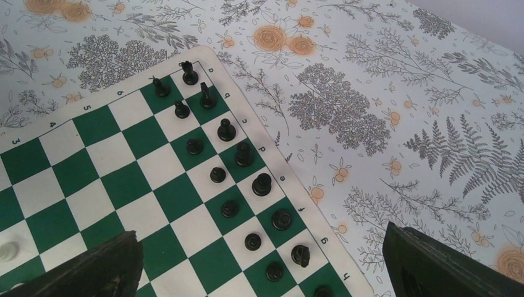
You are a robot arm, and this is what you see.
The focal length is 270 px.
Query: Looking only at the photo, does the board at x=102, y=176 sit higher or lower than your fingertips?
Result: The board at x=102, y=176 is higher in the photo.
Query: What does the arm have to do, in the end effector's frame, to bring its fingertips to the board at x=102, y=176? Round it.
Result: It's 17 centimeters to the left, 6 centimeters down and 15 centimeters forward.
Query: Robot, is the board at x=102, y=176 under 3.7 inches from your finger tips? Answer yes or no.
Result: no
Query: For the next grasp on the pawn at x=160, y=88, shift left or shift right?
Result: The answer is left.
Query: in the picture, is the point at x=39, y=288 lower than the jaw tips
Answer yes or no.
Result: Yes.
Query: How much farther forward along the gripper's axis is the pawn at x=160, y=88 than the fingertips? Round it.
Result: Close to 21 centimeters.
